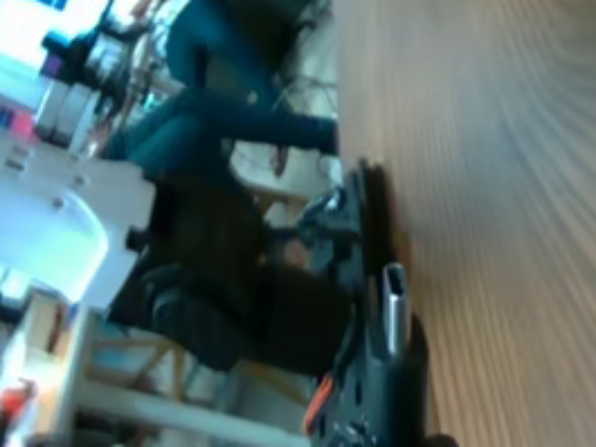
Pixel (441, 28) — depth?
56.6 cm
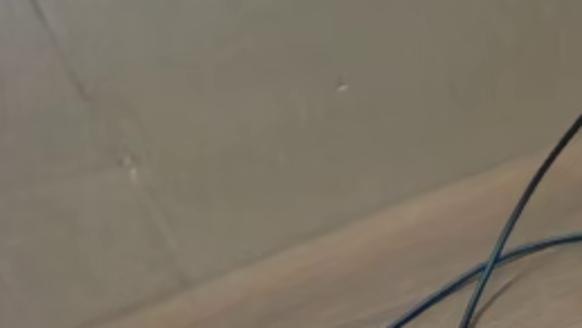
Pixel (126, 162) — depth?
64.2 cm
